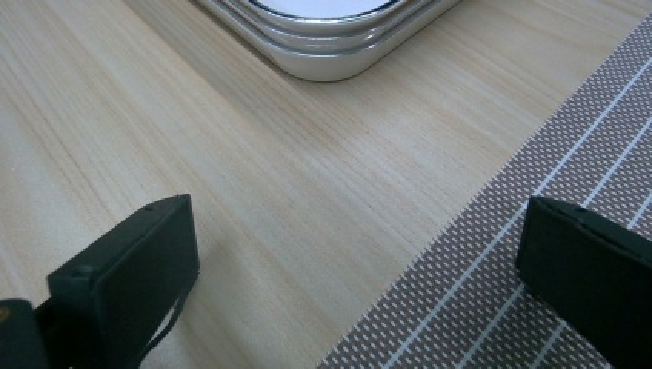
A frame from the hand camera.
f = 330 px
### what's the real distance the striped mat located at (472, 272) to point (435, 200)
24 millimeters.

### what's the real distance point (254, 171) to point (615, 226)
94 millimeters.

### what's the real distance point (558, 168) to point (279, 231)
95 millimeters.

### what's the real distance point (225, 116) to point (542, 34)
137 millimeters.

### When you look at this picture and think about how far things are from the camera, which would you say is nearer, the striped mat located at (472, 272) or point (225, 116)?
The striped mat located at (472, 272).

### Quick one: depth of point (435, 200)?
106 millimeters.

